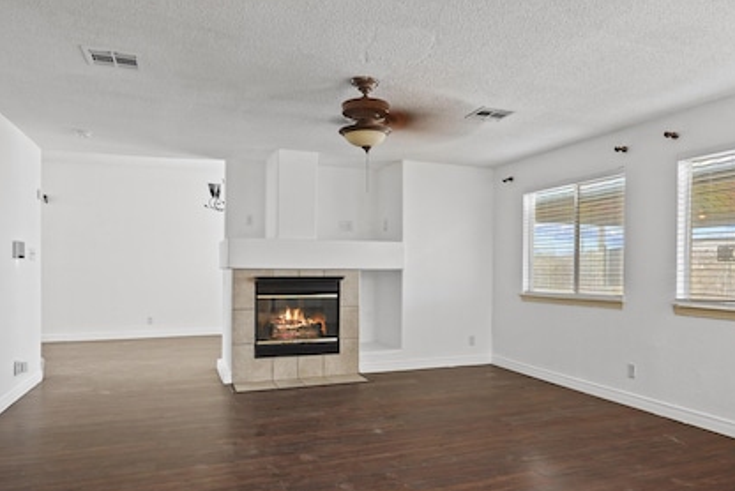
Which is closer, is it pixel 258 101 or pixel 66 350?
pixel 258 101

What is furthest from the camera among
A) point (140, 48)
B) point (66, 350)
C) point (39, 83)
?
point (66, 350)

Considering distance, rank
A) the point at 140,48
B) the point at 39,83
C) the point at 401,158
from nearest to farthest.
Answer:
the point at 140,48 → the point at 39,83 → the point at 401,158

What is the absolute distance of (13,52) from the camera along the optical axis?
3.60 m

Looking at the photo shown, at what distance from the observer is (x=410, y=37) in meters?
3.18

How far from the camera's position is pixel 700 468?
10.4ft

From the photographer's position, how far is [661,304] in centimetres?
448

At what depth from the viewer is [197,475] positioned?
10.9 feet

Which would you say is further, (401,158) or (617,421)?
(401,158)

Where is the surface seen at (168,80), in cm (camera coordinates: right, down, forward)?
(-133, -112, 403)

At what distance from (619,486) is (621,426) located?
129 centimetres

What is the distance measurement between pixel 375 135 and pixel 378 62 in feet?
2.31

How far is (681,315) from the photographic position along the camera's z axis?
4.30 meters

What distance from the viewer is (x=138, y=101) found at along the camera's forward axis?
455 cm

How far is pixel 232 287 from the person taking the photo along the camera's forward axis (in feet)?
19.9

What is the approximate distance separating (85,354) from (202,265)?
2.67 meters

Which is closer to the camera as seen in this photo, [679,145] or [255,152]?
[679,145]

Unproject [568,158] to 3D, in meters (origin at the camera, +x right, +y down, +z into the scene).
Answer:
(2.10, -0.91, 5.71)

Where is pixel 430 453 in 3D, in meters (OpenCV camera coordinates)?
(0.42, 1.37, 3.61)

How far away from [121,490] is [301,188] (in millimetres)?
3798

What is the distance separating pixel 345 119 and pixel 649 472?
3549mm

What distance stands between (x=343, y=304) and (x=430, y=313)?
1104 millimetres

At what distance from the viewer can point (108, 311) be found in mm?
9738
